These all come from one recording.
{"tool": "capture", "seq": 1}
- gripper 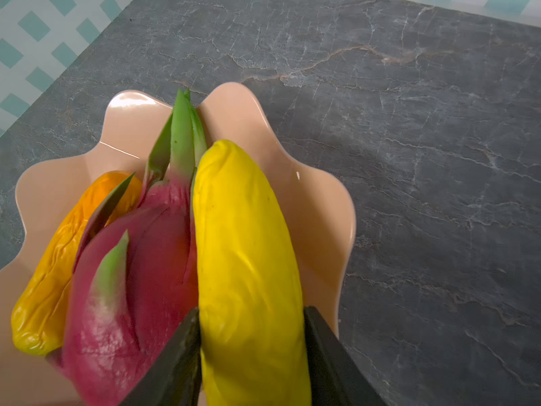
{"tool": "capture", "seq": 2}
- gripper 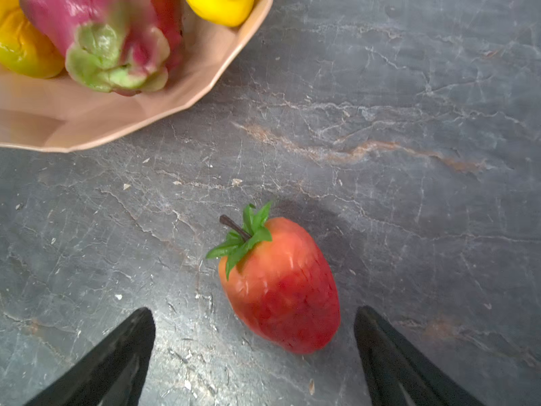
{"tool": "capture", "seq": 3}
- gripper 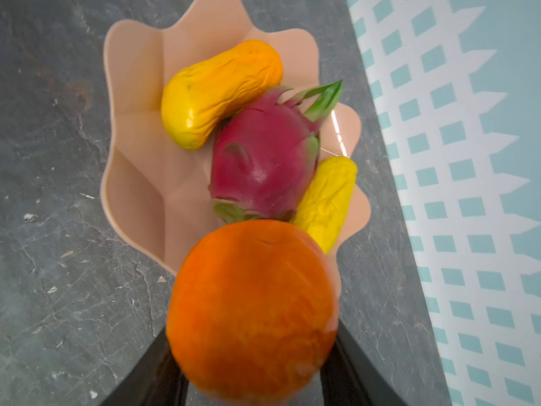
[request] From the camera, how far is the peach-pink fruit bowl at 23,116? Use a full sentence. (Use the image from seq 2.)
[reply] The z-distance from the camera to the peach-pink fruit bowl at 23,116 is 14.0 cm.
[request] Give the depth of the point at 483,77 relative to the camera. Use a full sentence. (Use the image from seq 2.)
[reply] Looking through the camera, the point at 483,77 is about 17.5 cm away.
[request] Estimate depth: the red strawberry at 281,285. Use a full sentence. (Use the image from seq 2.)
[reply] Relative to the camera, the red strawberry at 281,285 sits at a depth of 10.6 cm.
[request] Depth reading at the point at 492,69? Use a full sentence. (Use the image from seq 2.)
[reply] The point at 492,69 sits 17.6 cm from the camera.
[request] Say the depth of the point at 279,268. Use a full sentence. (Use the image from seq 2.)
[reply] Along the camera's viewing axis, the point at 279,268 is 10.6 cm out.
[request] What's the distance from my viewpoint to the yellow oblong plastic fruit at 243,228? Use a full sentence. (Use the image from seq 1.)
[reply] From where the picture was taken, the yellow oblong plastic fruit at 243,228 is about 8.5 cm away.
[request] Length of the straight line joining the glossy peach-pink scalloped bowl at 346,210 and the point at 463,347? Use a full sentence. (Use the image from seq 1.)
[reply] The direct distance between the glossy peach-pink scalloped bowl at 346,210 and the point at 463,347 works out to 11.1 cm.
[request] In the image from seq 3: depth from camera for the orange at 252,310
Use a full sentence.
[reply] Along the camera's viewing axis, the orange at 252,310 is 6.7 cm out.
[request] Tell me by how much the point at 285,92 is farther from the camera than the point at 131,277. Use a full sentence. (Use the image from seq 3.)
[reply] The offset in depth of the point at 285,92 relative to the point at 131,277 is 2.9 cm.
